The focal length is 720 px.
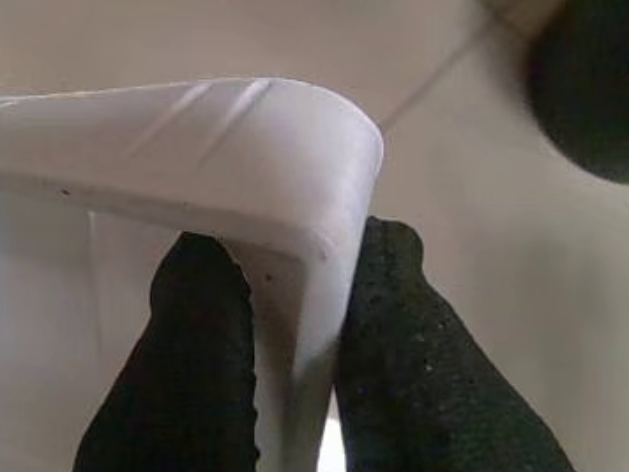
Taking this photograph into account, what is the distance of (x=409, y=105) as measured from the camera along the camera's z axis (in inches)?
25.18

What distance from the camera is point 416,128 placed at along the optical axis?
637mm

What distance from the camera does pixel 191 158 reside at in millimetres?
88

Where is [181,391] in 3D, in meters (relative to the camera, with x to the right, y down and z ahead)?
(-0.012, 0.014, 0.065)

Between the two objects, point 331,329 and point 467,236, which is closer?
point 331,329

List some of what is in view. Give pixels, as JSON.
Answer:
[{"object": "white tray", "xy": [16, 322]}]

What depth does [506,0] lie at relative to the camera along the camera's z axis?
0.67 m

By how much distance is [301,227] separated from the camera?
0.246ft

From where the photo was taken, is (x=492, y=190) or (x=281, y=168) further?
(x=492, y=190)

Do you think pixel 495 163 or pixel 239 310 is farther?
pixel 495 163

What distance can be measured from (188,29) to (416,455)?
602 millimetres

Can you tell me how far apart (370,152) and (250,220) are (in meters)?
0.03

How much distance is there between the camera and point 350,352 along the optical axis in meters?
0.08

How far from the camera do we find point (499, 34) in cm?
66.3

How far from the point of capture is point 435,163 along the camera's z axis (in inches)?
24.94

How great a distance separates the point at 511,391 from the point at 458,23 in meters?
0.64

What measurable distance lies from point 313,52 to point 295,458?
574mm

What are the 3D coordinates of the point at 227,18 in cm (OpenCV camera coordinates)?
(-7.8, -19.2, 62.5)
